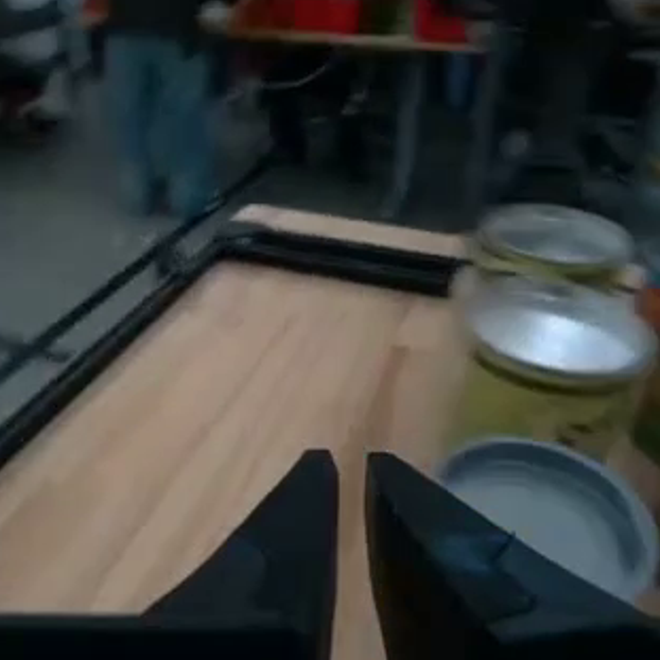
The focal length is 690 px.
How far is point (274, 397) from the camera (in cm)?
62.3
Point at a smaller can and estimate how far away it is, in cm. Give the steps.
Pixel: (561, 342)
Opposite edges: (470, 358), (640, 380)
Span in pixels = sqrt((640 - 470)^2 + (380 - 358)^2) = 171 px
Real span: about 6.0 cm
Depth = focal length * real span / span in pixels = 690 * 6.0 / 171 = 24.2 cm
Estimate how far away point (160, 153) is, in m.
3.13
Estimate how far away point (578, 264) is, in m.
0.30
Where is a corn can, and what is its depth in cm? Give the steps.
Pixel: (537, 238)
Opposite edges: (475, 235), (634, 252)
Span in pixels = sqrt((634 - 475)^2 + (252 - 235)^2) = 160 px
Real span: about 7.0 cm
Depth = focal length * real span / span in pixels = 690 * 7.0 / 160 = 30.2 cm
